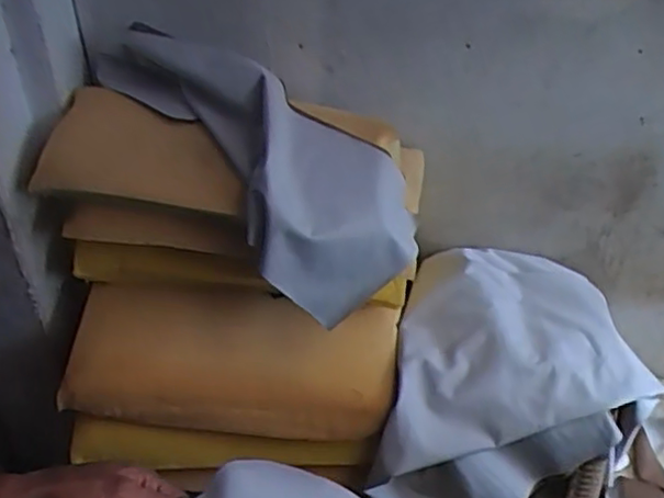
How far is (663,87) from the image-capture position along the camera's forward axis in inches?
38.55

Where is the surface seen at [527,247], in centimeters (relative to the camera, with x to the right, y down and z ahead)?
(32.8, -0.3, 117.7)

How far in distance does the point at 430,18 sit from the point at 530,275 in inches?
17.61

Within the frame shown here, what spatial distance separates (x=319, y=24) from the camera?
1.08 metres

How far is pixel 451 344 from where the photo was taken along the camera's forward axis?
1.08m

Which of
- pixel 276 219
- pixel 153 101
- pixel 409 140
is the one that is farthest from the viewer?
pixel 409 140

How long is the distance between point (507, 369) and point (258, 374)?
36.5 cm

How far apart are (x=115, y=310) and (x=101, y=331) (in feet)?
0.12

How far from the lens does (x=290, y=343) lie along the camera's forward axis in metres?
1.05

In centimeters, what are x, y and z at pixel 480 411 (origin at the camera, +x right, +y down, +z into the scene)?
(21.4, 23.5, 101.0)

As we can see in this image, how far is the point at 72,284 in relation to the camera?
110.9cm

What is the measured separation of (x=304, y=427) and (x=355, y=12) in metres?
0.61

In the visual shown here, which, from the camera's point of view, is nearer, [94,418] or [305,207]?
[305,207]

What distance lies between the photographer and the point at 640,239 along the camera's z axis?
1150mm

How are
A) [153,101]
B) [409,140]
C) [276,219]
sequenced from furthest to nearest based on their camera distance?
[409,140], [153,101], [276,219]

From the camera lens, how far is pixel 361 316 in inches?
42.04

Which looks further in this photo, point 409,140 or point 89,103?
point 409,140

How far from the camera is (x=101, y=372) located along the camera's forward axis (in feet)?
3.40

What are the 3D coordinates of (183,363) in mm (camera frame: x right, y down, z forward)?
(-221, 171, 1047)

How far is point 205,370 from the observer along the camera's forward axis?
1.05 m

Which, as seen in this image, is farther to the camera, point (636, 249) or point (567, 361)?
point (636, 249)

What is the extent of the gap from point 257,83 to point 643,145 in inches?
22.64

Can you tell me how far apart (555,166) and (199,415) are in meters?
0.66
